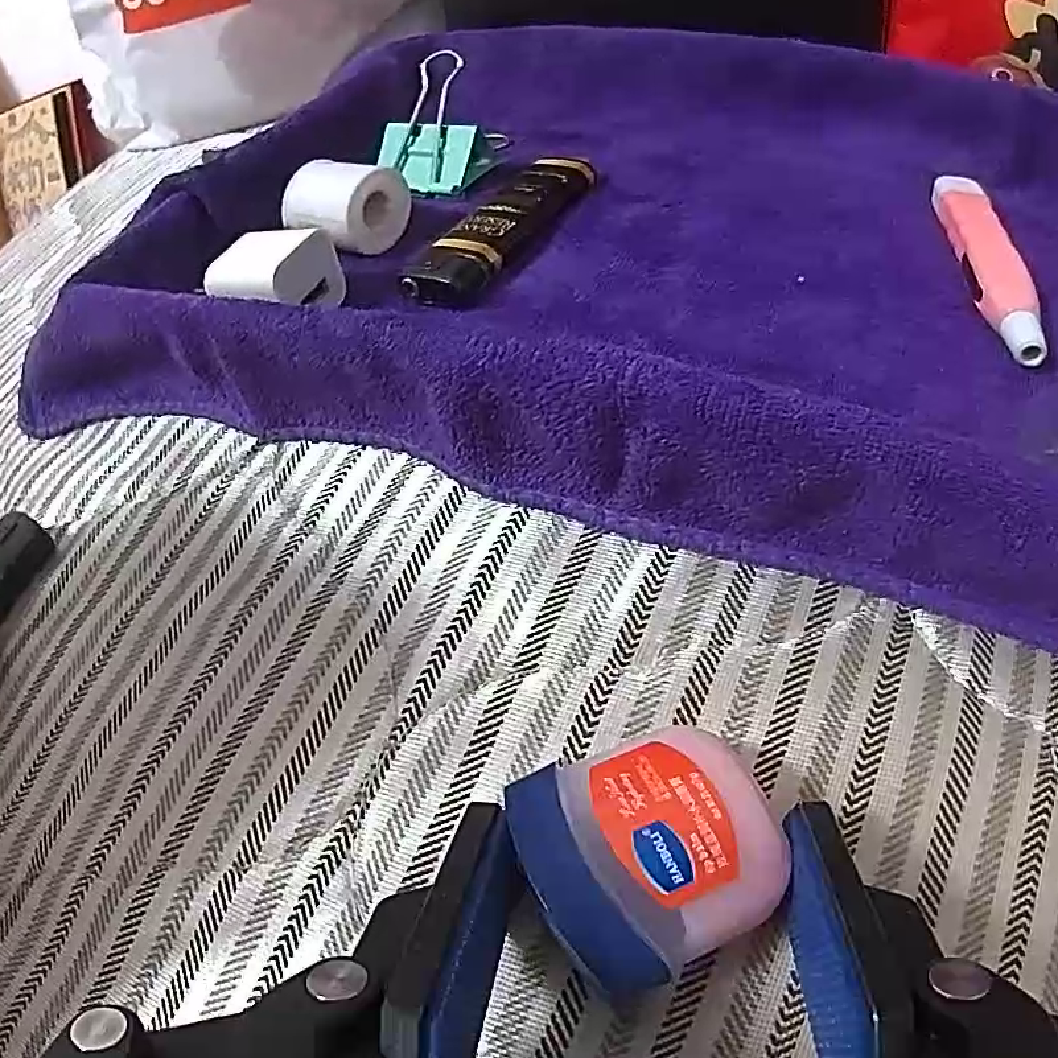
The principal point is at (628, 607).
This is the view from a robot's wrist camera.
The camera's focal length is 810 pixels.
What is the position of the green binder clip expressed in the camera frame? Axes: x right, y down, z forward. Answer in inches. (-2.8, -6.1, 9.2)
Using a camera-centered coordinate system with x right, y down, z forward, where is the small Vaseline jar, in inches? (0.0, 1.2, 4.2)
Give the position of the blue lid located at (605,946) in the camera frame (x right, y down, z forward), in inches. (-0.2, 1.7, 4.1)
